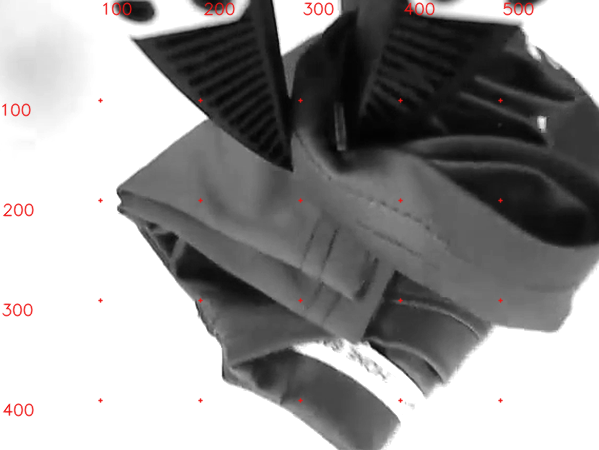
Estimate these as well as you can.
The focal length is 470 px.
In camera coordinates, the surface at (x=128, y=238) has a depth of 18.0 centimetres.
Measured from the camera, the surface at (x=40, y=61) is 20.3 centimetres away.
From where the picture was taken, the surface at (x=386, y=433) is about 15.8 centimetres away.
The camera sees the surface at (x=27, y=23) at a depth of 20.8 centimetres.
